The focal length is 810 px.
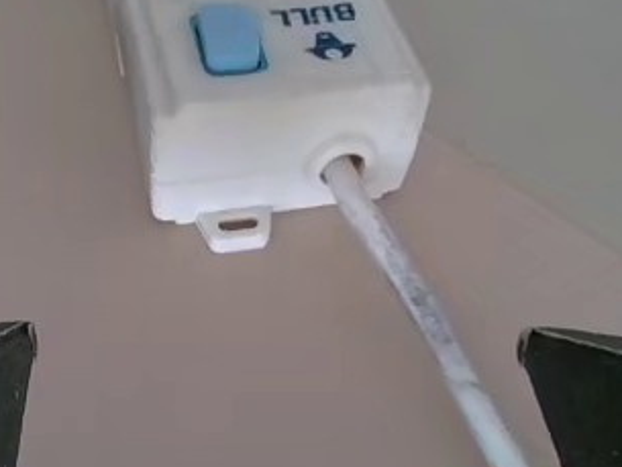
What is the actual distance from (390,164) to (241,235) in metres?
0.040

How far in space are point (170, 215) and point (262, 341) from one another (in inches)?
1.55

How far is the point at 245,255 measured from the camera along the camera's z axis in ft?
0.693

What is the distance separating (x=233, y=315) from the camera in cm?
19.9

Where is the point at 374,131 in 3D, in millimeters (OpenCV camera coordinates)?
(13, -22, 182)

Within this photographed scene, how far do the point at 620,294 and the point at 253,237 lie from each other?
101mm

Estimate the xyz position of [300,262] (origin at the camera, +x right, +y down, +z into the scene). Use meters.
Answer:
(-0.003, 0.008, 0.212)

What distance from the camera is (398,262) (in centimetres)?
18.4

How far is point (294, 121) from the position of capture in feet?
0.564

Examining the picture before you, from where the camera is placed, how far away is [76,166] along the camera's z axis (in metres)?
0.219

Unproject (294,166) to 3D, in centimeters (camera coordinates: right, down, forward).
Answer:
(-0.4, -1.5, 18.2)

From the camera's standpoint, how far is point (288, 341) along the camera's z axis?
0.647ft

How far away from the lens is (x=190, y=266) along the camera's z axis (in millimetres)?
206

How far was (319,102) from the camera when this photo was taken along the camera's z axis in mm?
170

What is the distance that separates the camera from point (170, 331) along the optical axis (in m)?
0.193

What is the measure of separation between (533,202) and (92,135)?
0.128m

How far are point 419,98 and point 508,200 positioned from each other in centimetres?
7.2

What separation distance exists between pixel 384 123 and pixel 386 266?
32 millimetres
